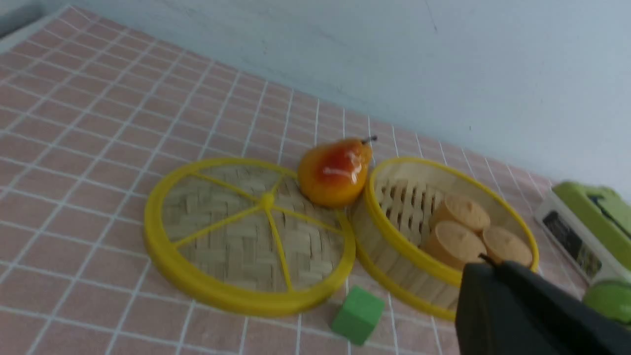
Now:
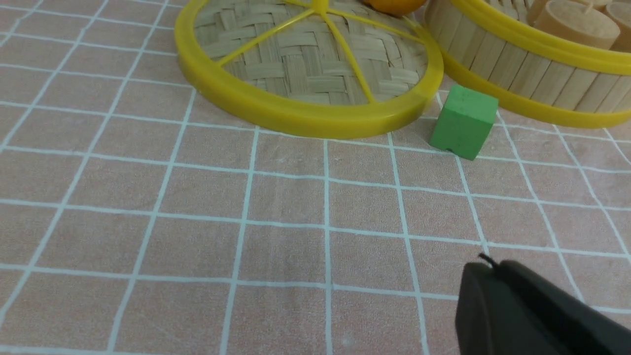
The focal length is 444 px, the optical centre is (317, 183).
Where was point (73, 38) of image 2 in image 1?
[60, 199]
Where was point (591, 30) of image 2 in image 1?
[463, 254]
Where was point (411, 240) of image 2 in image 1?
out of view
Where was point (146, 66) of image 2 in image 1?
[115, 233]
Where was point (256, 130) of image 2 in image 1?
[192, 304]
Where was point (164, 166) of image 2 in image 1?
[111, 334]
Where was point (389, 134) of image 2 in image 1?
[300, 315]
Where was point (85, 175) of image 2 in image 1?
[45, 338]
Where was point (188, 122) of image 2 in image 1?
[138, 291]
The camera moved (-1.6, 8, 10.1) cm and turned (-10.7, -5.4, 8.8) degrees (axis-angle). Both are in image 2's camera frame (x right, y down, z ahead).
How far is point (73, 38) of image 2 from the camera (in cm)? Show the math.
Same point in image 1: (60, 199)
Lens distortion: small
Without the rotation = (60, 199) rotated by (10.7, 5.4, -8.8) degrees = (111, 152)
Shift in y = 152 - 38 = 114 px
Pixels from centre = 152 - 183 = -31 px
Depth = (focal length * move down - pixels from centre * move ahead) / shift = (444 * 8 - (-31) * 10.1) / 114 = (3552 - (-313.1)) / 114 = 3865.1 / 114 = 33.9 cm
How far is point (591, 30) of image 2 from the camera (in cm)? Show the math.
Same point in image 1: (463, 254)
Lens distortion: small
Without the rotation = (463, 254) rotated by (10.7, 5.4, -8.8) degrees = (513, 145)
Shift in y = 145 - 30 = 115 px
Pixels from centre = 145 - 183 = -38 px
Depth = (focal length * move down - pixels from centre * move ahead) / shift = (444 * 8 - (-38) * 10.1) / 115 = (3552 - (-383.8)) / 115 = 3935.8 / 115 = 34.2 cm
